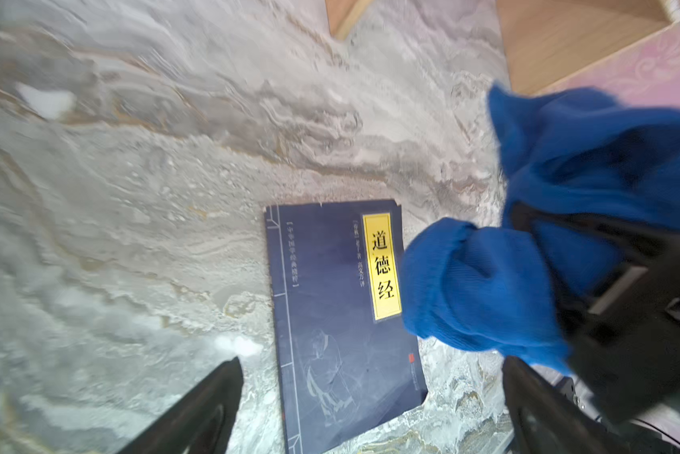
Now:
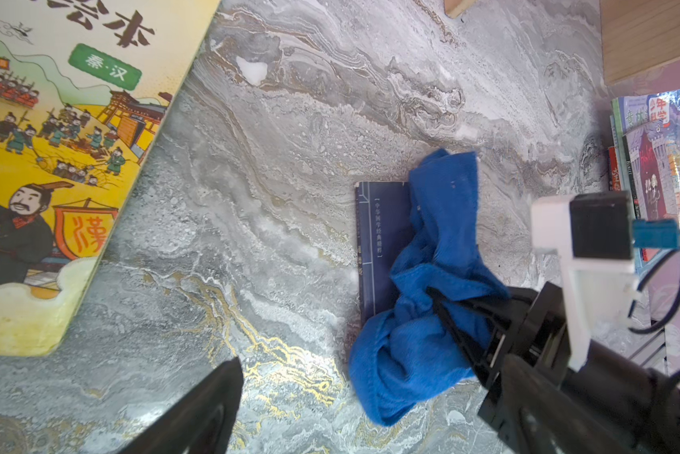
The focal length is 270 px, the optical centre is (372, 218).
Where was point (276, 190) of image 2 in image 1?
[89, 249]
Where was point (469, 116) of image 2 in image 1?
[368, 140]
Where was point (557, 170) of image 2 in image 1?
[475, 187]
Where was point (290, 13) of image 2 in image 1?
[112, 33]
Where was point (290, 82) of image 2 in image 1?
[112, 113]
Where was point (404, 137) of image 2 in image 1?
[286, 168]
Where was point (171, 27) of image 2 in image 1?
out of view
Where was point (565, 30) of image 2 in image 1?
[469, 53]
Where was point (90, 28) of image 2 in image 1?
out of view
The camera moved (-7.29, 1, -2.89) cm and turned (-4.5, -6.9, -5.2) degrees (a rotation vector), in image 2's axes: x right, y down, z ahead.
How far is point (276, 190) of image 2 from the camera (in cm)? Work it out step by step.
Same point in image 1: (89, 249)
Lens distortion: small
Without the rotation = (89, 249) rotated by (4.5, 6.9, 5.2) degrees = (150, 204)
Shift in x = 150 - 276 = -126 px
Pixels from centre = 150 - 372 = -222 px
Depth = (focal length * move right - pixels from centre * move ahead) / shift = (270 * (-7.29) - (-222) * (-2.89)) / (-126) = (-1968.3 - 641.58) / (-126) = -2609.88 / (-126) = 20.7 cm
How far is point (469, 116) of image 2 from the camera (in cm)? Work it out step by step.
Same point in image 1: (368, 140)
Lens distortion: small
Without the rotation = (368, 140) rotated by (4.5, 6.9, 5.2) degrees = (409, 117)
Shift in x = 409 - 469 = -60 px
Pixels from centre = 409 - 372 = 37 px
Depth = (focal length * move right - pixels from centre * move ahead) / shift = (270 * (-7.29) - 37 * (-2.89)) / (-60) = (-1968.3 - (-106.93)) / (-60) = -1861.37 / (-60) = 31.0 cm
